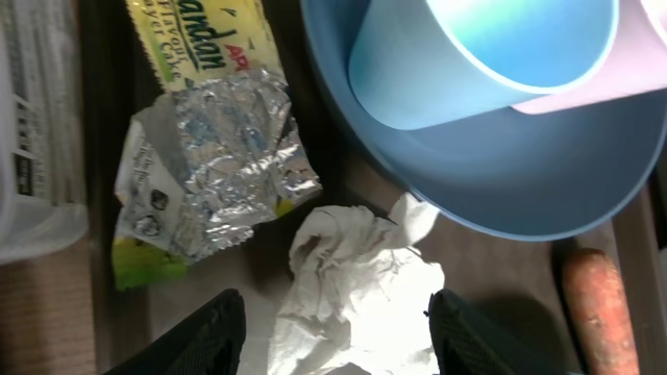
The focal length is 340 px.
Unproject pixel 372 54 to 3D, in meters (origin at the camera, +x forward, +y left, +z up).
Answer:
(0.131, -0.014, 0.052)

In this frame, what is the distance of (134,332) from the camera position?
0.13 m

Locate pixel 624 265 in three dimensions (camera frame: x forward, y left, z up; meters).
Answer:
(0.215, -0.186, -0.049)

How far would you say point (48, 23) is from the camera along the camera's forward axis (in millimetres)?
112

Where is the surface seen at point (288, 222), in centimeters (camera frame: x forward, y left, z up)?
(15.6, 2.2, -1.6)

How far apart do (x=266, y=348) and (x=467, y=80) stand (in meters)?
0.13

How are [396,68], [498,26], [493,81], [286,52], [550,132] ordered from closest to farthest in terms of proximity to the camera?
[493,81]
[396,68]
[498,26]
[286,52]
[550,132]

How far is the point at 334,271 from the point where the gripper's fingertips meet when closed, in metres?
0.02

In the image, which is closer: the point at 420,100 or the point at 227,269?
the point at 420,100

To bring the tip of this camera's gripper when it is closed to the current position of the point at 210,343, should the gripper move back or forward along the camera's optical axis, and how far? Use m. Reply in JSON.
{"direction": "back", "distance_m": 0.024}

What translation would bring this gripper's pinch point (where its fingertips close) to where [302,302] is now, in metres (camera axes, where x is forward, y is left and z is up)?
(0.023, 0.011, -0.006)

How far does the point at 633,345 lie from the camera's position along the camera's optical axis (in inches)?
7.17

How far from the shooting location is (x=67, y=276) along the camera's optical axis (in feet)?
0.42

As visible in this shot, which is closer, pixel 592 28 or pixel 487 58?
pixel 592 28

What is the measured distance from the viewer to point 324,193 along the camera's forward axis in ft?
0.54

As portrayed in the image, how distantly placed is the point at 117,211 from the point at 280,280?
0.07m

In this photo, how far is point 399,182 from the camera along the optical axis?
126 mm

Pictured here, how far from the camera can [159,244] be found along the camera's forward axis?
96mm

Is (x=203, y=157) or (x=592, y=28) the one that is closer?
(x=592, y=28)

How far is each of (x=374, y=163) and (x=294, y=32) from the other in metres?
0.09

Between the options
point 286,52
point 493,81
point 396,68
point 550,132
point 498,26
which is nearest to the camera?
point 493,81

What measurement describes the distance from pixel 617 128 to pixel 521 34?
0.10m

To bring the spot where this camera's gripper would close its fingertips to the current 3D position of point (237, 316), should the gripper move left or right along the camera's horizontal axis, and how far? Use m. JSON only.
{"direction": "left", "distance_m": 0.025}

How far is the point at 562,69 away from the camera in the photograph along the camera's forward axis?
0.11 metres

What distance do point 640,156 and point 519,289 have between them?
90 mm

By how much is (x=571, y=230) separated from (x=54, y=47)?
0.685ft

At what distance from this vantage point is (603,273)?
0.18 m
